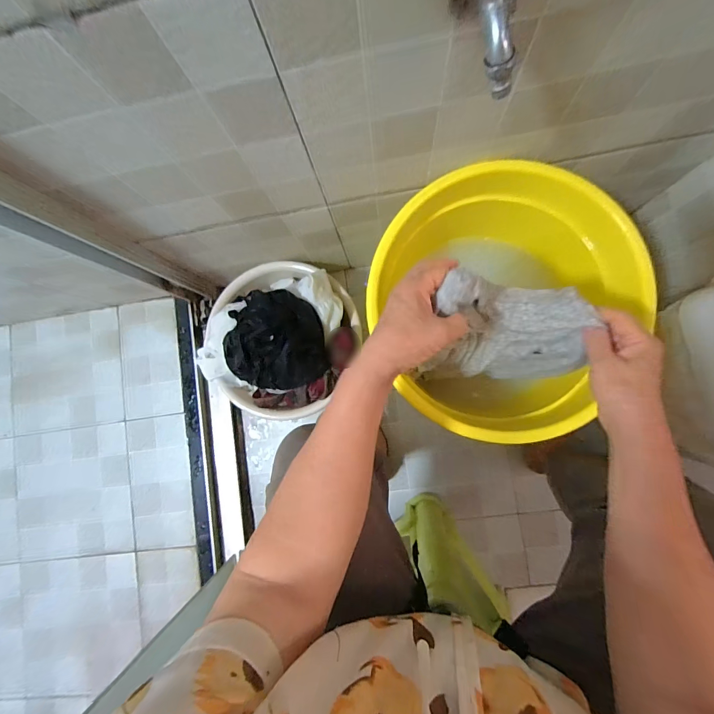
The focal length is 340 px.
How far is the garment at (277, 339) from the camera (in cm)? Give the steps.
Edges: (222, 343), (325, 343)
Physical span ≈ 18.6 cm
Span in pixels = 325 - 222 = 103 px
Depth = focal length × physical span / span in pixels = 340 × 18.6 / 103 = 61.4 cm
